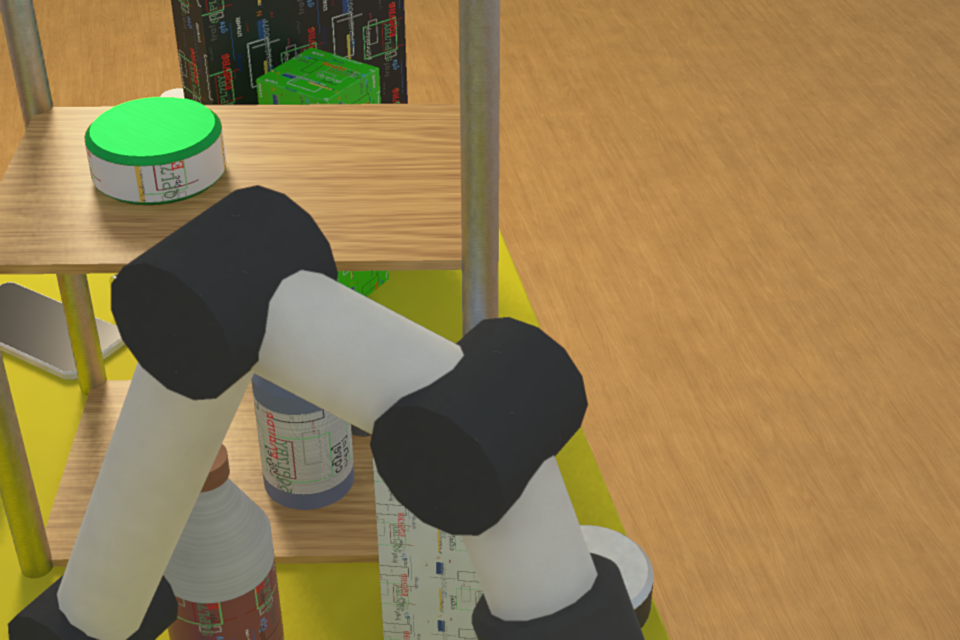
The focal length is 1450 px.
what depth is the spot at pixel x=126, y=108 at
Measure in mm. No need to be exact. 923 mm
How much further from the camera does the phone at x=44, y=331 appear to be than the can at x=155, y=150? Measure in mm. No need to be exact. 313 mm
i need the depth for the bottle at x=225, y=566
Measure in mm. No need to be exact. 794 mm
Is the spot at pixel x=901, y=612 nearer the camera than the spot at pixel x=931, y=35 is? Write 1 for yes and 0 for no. 1
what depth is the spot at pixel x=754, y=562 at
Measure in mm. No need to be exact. 1924 mm
